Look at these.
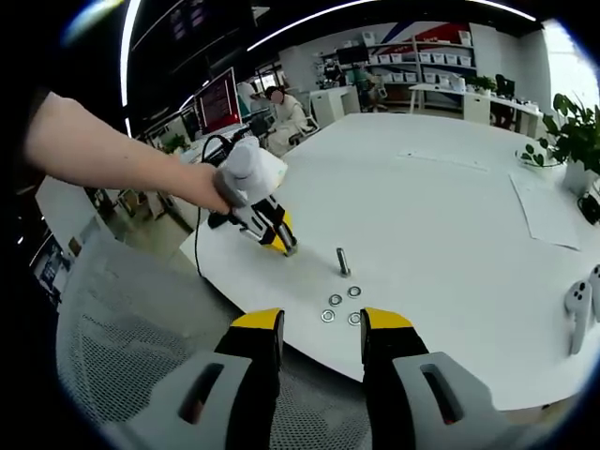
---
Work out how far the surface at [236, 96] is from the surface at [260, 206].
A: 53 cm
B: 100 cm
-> A
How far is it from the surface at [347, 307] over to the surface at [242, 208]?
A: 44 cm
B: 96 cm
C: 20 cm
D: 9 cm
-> C
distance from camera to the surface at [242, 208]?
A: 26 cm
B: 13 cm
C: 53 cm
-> A
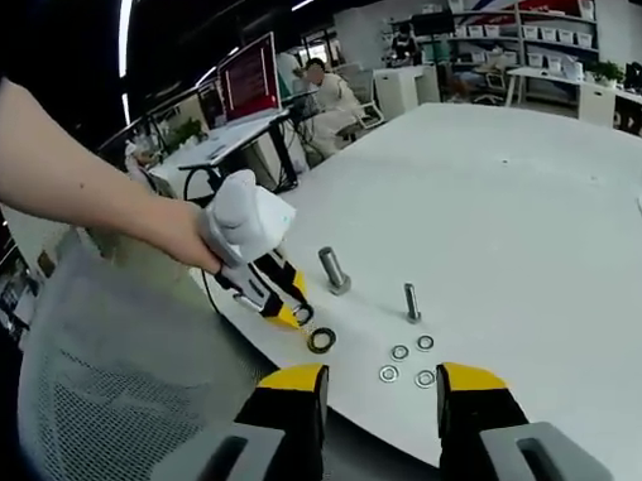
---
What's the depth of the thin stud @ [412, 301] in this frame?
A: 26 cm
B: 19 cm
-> A
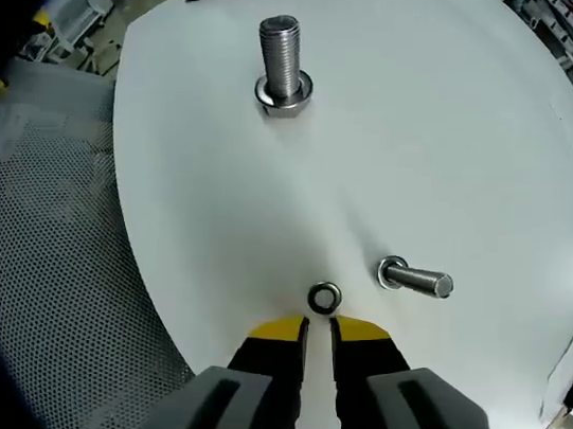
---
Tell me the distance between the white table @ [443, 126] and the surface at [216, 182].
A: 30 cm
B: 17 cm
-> B
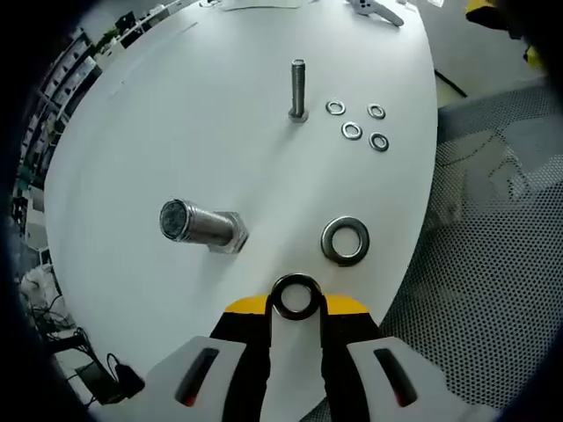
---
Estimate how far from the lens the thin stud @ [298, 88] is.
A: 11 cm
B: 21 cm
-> A
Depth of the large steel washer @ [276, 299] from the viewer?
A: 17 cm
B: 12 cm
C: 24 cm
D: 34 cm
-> B
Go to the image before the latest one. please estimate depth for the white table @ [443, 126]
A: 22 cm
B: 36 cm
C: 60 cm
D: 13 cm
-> D
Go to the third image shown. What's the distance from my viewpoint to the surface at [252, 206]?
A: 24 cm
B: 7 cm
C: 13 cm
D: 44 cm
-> C
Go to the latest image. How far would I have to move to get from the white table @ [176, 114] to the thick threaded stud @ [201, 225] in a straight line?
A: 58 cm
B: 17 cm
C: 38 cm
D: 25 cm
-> B
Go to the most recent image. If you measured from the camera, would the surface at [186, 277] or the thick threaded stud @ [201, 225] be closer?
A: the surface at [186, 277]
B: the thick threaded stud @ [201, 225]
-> B
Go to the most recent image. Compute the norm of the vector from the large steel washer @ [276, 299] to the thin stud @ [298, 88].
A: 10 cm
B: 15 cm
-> B
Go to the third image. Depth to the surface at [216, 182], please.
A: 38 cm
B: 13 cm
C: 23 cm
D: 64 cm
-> B
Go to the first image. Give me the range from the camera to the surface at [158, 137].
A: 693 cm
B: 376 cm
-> B
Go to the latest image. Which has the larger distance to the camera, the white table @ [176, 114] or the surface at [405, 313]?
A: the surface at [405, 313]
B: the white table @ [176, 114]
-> B
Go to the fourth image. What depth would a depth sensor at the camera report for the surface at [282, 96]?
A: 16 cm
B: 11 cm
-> A
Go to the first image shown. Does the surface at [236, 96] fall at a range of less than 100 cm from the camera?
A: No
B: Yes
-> B
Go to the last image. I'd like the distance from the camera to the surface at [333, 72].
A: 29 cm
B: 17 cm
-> B
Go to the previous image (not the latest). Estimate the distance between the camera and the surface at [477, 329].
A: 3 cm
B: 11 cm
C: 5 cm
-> B
